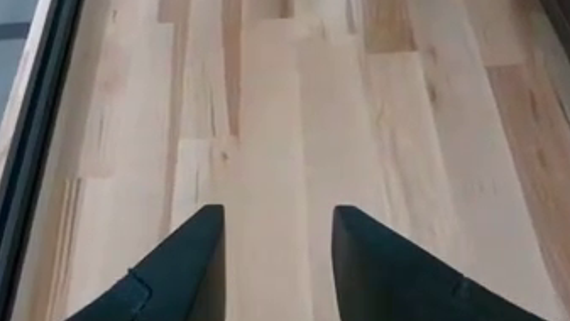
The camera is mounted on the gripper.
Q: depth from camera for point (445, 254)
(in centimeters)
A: Roughly 33.6 cm.
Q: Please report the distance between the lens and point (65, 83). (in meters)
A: Roughly 0.420 m.
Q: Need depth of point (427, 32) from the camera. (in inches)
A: Roughly 16.9 in.
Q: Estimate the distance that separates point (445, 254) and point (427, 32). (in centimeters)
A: Roughly 18.0 cm.
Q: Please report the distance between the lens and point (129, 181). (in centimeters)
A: Roughly 37.2 cm.
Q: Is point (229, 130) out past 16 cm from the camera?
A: Yep.
